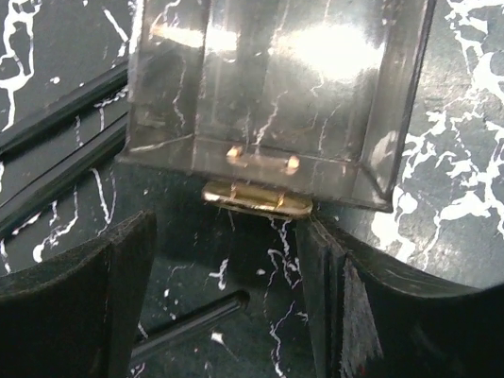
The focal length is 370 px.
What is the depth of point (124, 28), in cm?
17.1
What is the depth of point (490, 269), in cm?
15.8
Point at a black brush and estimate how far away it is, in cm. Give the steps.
Pixel: (45, 189)
Edge pixels: (28, 184), (45, 206)
Span in pixels = √((45 − 28)² + (206 − 184)²) = 28 px
Real span ≈ 1.4 cm
Distance = focal length × real span / span in pixels = 370 × 1.4 / 28 = 18.5 cm
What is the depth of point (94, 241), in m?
0.106
